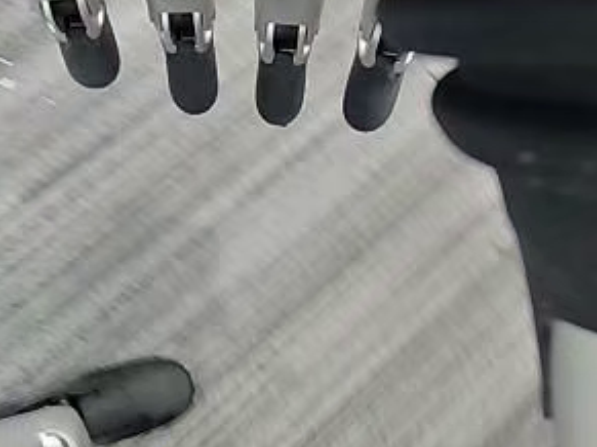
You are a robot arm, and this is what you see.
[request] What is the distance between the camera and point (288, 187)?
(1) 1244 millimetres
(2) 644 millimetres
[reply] 2
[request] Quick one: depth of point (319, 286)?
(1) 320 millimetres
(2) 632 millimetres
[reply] 2
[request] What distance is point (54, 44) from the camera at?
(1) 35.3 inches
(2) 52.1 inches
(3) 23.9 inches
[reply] 3
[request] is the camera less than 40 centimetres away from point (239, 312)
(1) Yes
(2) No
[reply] 2
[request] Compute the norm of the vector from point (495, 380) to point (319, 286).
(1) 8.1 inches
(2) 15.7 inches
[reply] 1
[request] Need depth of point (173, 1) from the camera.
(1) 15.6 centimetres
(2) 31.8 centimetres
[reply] 1
